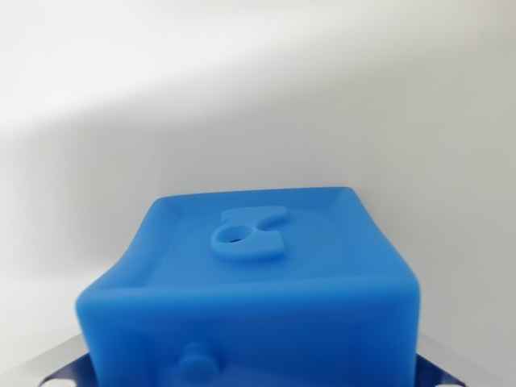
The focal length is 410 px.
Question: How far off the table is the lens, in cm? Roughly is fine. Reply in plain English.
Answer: The lens's height over the table is 11 centimetres.

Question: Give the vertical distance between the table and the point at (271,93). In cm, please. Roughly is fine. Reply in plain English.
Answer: Relative to the table, the height of the point at (271,93) is 0 centimetres.

